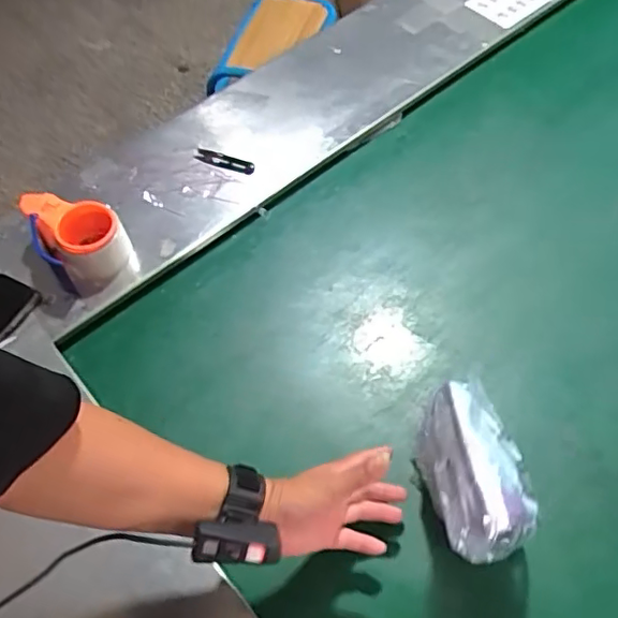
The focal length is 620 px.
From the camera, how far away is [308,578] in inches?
26.31

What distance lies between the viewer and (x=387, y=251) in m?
0.89

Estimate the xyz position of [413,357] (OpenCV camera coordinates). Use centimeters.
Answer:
(13.4, 6.3, 79.9)

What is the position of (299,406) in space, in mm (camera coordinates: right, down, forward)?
(-11, 121, 777)

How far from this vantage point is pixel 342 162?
98.0 cm

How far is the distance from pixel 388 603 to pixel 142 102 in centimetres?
192.1

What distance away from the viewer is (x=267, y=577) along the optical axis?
665mm

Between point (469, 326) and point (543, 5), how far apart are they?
717mm

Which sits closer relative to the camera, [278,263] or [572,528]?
[572,528]

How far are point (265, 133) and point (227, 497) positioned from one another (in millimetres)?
633

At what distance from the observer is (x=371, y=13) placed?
1129 mm

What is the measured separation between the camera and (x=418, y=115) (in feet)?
3.40

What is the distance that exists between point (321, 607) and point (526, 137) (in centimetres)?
79.0

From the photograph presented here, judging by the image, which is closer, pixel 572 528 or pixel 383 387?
pixel 572 528

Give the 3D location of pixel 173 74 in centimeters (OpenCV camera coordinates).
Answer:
(-47.6, -82.2, 217.9)

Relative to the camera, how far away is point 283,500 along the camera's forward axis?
1.819 feet

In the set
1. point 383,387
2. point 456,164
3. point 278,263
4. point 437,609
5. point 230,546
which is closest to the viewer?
point 230,546

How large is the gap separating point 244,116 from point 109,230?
31.4 centimetres

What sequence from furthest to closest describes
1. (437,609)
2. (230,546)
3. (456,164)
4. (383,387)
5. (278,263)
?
(456,164) > (278,263) > (383,387) > (437,609) > (230,546)

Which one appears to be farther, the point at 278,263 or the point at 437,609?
the point at 278,263

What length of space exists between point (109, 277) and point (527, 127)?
0.72 m

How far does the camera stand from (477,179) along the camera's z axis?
0.98 meters

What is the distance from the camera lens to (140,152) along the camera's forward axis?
3.231ft
